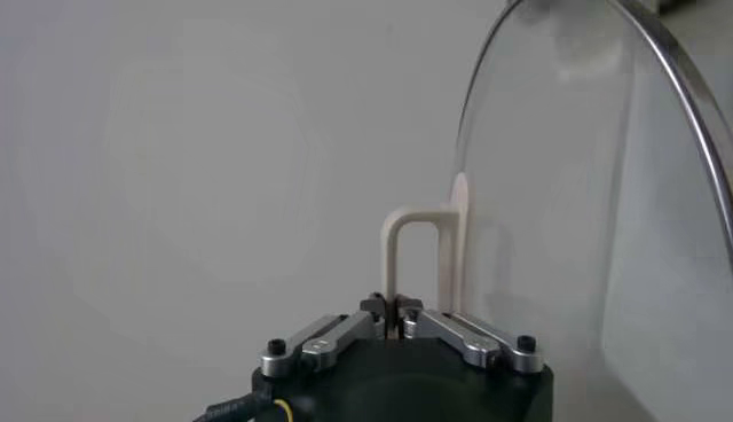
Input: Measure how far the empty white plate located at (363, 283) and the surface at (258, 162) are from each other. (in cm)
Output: I don't see an empty white plate.
Input: How far are the surface at (140, 203) and the handle located at (425, 258) from each other in cm?
Output: In the real scene, the surface at (140, 203) and the handle located at (425, 258) are separated by 43.8 cm, point to point.
